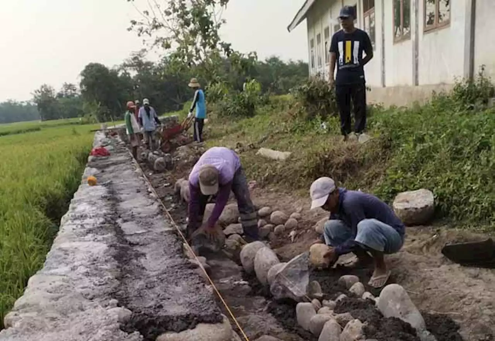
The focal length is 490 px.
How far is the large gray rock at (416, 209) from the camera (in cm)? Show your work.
Endpoints: (392, 206), (435, 206)
Real size ≈ 34.3 cm
Apparent size = 435 − 392 = 43 px
Distance = focal length × real size / apparent size = 490 × 34.3 / 43 = 390.9 cm
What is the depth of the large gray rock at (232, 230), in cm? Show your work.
Endpoints: (222, 231), (242, 229)
Real size ≈ 19.1 cm
Apparent size = √((242 − 222)² + (231 − 229)²) = 20 px
Distance = focal length × real size / apparent size = 490 × 19.1 / 20 = 467.9 cm
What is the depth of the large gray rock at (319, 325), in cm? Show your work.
Endpoints: (327, 314), (312, 333)
Real size ≈ 13.5 cm
Apparent size = √((327 − 312)² + (333 − 314)²) = 24 px
Distance = focal length × real size / apparent size = 490 × 13.5 / 24 = 275.6 cm
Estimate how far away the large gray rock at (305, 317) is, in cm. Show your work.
Endpoints: (306, 302), (306, 330)
Real size ≈ 16.2 cm
Apparent size = 330 − 302 = 28 px
Distance = focal length × real size / apparent size = 490 × 16.2 / 28 = 283.5 cm
